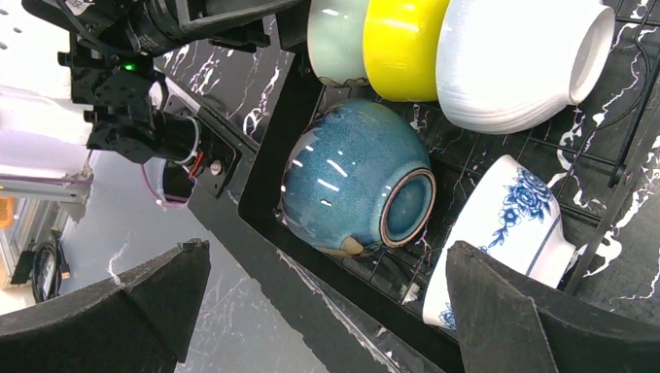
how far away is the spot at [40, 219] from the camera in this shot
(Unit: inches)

36.0 inches

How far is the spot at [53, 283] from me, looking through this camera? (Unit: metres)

0.829 metres

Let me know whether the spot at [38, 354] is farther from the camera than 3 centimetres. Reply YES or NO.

YES

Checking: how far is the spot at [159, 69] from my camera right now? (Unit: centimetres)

69.4 centimetres

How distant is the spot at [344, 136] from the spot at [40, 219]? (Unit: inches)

35.4 inches

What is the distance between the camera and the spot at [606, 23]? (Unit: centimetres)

22.9 centimetres

